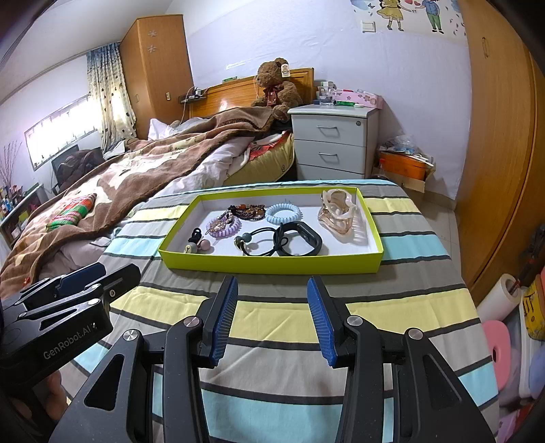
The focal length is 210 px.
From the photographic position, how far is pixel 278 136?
1.076 m

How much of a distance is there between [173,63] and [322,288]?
2537 mm

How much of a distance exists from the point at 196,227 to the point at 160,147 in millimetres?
1242

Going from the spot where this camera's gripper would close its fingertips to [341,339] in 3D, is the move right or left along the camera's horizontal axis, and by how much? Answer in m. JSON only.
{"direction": "right", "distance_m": 0.026}

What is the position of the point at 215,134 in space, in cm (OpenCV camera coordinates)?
(-30.2, -51.8, 103.6)

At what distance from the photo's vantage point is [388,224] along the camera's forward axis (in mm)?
282

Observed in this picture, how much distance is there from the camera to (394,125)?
1034 millimetres

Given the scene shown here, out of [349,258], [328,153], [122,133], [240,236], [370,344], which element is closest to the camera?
[370,344]

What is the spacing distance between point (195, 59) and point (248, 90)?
37.89 inches

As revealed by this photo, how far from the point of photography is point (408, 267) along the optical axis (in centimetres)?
21.5

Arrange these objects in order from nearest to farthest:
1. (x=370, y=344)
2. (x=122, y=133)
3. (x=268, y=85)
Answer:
(x=370, y=344), (x=268, y=85), (x=122, y=133)

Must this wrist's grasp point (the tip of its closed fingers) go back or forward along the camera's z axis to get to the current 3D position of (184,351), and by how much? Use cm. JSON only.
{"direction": "back", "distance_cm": 7.1}

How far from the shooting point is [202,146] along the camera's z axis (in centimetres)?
94.8

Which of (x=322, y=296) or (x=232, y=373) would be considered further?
(x=232, y=373)

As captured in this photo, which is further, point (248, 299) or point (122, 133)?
point (122, 133)

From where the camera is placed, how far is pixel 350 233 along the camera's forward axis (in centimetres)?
27.6

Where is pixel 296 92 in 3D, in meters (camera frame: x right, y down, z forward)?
(0.152, -0.801, 1.040)

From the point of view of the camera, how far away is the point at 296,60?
3.777ft

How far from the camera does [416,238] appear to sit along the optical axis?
249 mm

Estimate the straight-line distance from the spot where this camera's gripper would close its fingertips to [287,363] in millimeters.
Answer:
87

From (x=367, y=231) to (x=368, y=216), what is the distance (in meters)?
0.020

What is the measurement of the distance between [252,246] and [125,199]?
0.594m

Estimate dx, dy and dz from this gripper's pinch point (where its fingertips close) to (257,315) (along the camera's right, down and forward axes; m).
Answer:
(-0.015, 0.051, 0.072)

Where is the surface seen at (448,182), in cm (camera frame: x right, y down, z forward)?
(116.5, -30.7, 98.0)

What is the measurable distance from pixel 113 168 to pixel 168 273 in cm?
125.9

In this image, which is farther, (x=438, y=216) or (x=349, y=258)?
(x=438, y=216)

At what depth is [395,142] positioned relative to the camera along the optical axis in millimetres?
1028
